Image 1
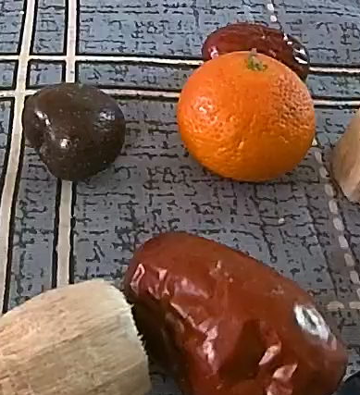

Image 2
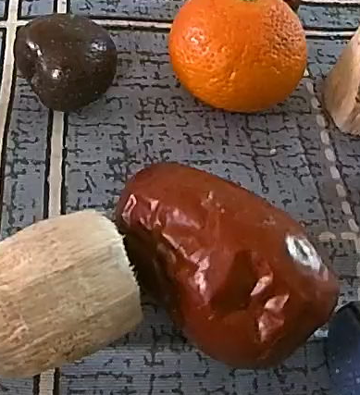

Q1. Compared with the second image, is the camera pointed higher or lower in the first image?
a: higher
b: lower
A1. a

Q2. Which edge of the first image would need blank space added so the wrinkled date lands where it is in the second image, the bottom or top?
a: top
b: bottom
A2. b

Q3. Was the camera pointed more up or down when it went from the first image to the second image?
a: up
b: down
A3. b

